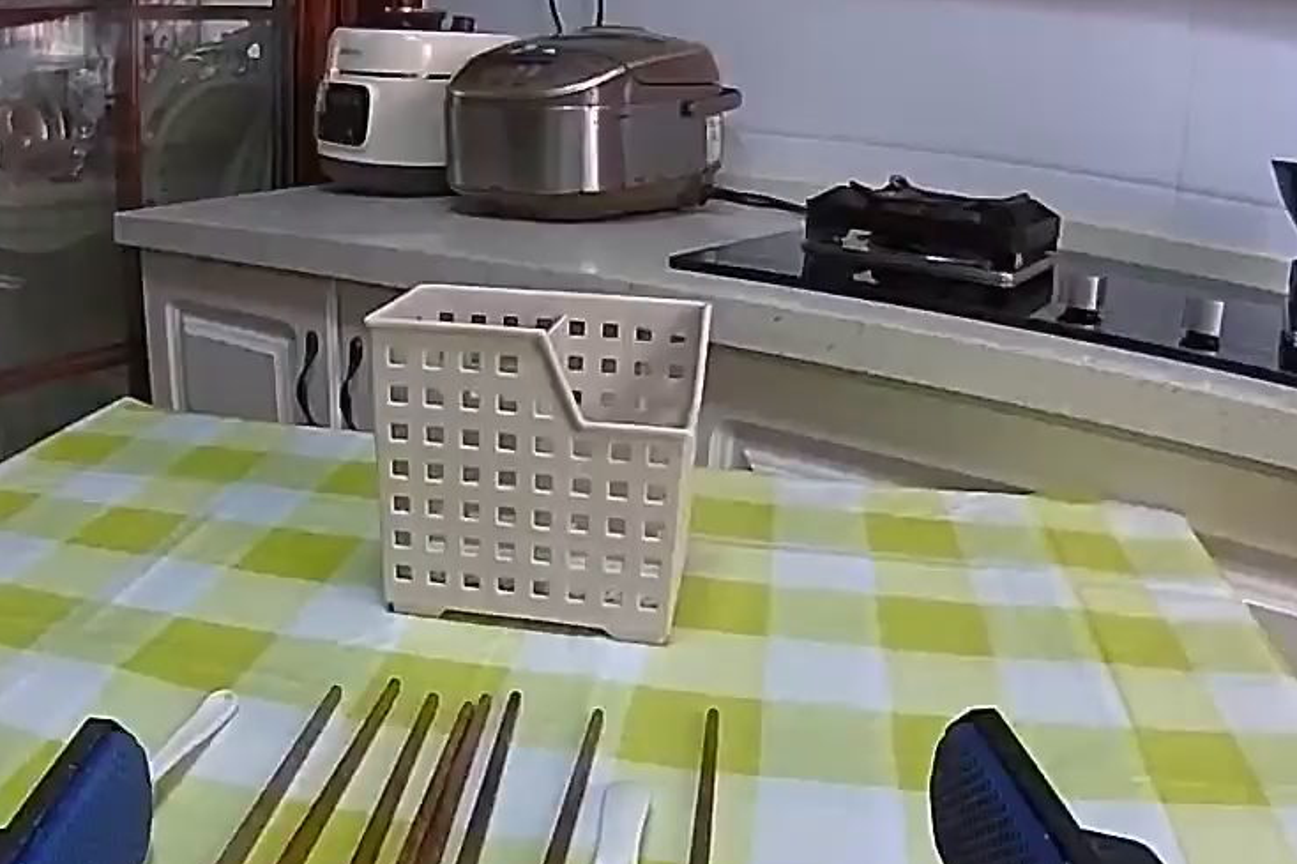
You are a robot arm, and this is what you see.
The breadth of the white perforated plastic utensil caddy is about 142 mm.
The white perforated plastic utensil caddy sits 477 mm from the camera.
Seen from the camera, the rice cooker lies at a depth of 1331 mm.
